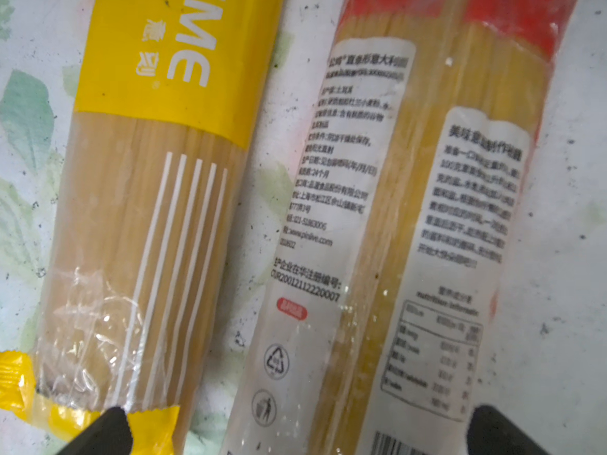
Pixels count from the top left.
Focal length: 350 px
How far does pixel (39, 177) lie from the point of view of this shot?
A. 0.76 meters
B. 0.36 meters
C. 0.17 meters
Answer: C
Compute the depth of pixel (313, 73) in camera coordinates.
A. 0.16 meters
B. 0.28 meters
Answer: A
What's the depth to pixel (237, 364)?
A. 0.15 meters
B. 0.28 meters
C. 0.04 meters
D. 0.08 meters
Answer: A
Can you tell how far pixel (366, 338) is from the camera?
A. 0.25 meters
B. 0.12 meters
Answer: B
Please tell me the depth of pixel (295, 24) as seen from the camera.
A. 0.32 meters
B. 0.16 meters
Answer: B
